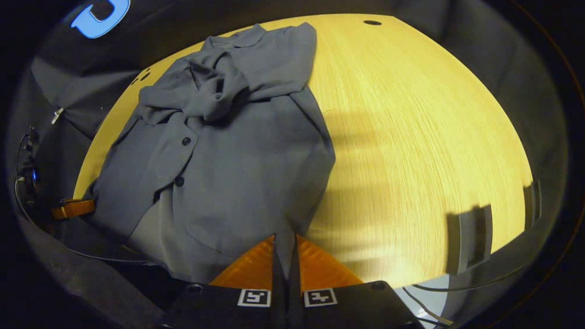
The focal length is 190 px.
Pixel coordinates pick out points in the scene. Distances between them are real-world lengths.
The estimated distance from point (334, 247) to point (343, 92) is 0.208 m.
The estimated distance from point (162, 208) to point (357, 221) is 0.194 m.
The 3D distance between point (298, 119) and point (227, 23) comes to 0.602 m.
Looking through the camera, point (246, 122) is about 0.206 m away.
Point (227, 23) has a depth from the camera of 0.447 m.
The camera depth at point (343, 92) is 0.228 m.
